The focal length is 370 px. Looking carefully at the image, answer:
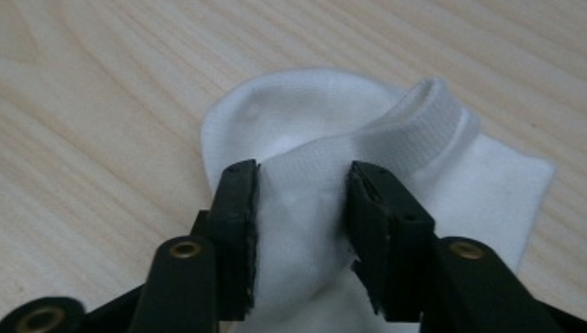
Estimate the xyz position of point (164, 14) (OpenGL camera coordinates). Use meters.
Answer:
(-0.047, 0.056, -0.131)

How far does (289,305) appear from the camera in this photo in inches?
3.22

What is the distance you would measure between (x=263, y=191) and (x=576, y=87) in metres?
0.132

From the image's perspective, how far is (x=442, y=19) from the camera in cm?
14.6

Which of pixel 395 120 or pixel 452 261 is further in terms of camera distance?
pixel 395 120

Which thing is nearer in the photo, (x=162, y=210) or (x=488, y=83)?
(x=162, y=210)

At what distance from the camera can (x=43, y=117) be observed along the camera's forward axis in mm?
115

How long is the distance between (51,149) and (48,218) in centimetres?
2.2

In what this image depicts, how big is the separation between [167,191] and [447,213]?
8.1cm

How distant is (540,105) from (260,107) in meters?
0.109

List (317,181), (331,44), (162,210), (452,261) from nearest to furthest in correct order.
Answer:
(452,261), (317,181), (162,210), (331,44)

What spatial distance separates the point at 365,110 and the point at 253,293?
0.185 feet

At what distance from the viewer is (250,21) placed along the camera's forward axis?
135mm

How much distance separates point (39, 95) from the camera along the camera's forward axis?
0.117 meters

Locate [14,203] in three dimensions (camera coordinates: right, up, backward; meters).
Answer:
(-0.085, -0.011, -0.106)

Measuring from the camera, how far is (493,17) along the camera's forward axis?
150 millimetres

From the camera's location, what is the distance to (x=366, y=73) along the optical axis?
0.135m

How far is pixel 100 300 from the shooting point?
10.2 centimetres

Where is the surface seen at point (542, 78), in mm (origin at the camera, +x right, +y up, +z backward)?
(94, 33, -144)

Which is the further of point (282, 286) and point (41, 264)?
point (41, 264)

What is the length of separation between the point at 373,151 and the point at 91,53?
0.333 ft

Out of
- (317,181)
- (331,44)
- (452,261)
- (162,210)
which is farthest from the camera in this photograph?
(331,44)

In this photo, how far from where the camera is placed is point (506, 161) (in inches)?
3.90
